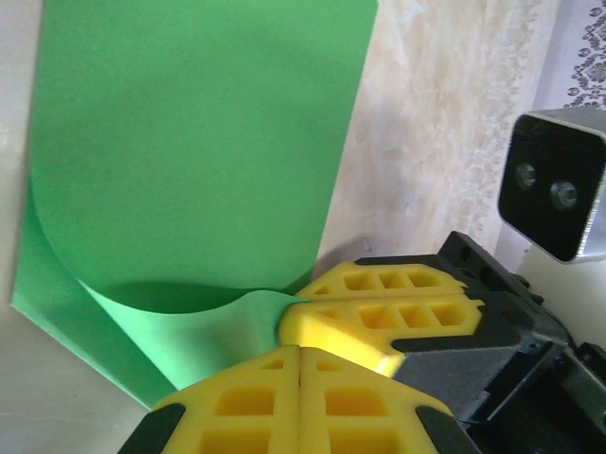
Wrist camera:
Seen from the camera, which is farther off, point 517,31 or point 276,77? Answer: Between point 517,31 and point 276,77, the greater distance from the camera belongs to point 517,31.
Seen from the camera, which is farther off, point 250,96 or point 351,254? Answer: Between point 250,96 and point 351,254, the greater distance from the camera belongs to point 351,254.
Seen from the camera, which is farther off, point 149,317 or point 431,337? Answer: Between point 149,317 and point 431,337, the greater distance from the camera belongs to point 431,337.
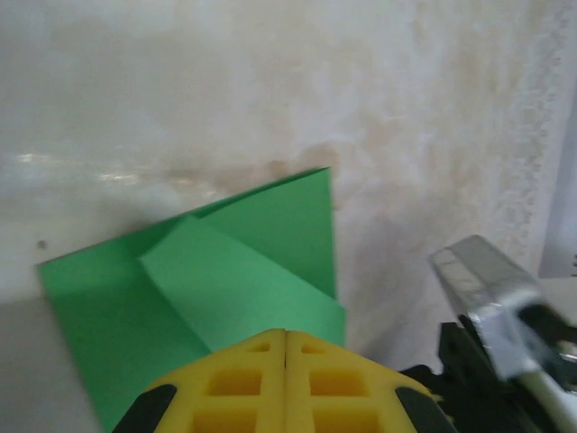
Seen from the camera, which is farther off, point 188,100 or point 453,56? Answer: Between point 188,100 and point 453,56, the greater distance from the camera belongs to point 453,56.
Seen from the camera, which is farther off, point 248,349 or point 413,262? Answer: Between point 248,349 and point 413,262, the greater distance from the camera belongs to point 413,262.
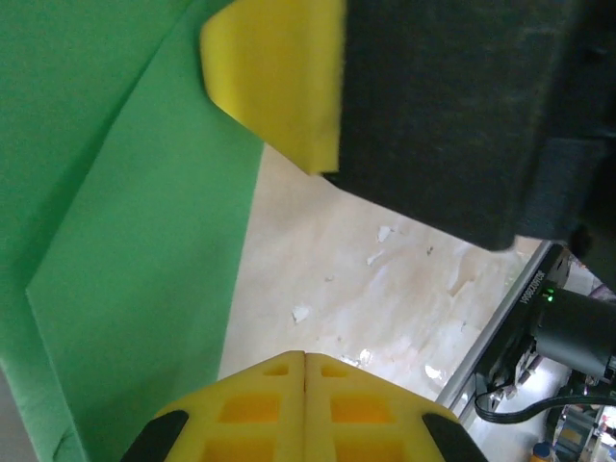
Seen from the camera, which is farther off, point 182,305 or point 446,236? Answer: Between point 182,305 and point 446,236, the greater distance from the camera belongs to point 446,236.
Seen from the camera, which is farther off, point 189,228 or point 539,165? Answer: Between point 189,228 and point 539,165, the greater distance from the camera belongs to point 189,228.
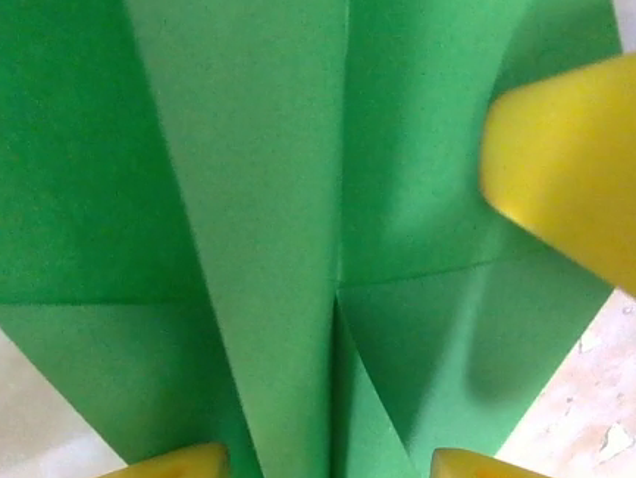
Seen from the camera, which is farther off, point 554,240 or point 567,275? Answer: Between point 554,240 and point 567,275, the greater distance from the camera belongs to point 567,275.
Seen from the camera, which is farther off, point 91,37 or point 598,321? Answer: Between point 91,37 and point 598,321, the greater distance from the camera belongs to point 598,321.
